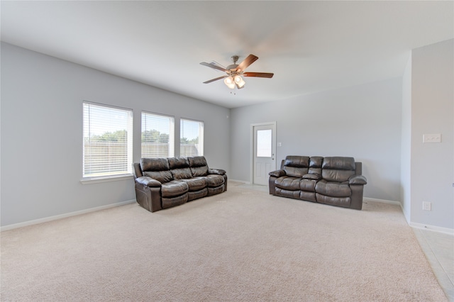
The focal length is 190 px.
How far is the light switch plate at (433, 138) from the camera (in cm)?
277.7
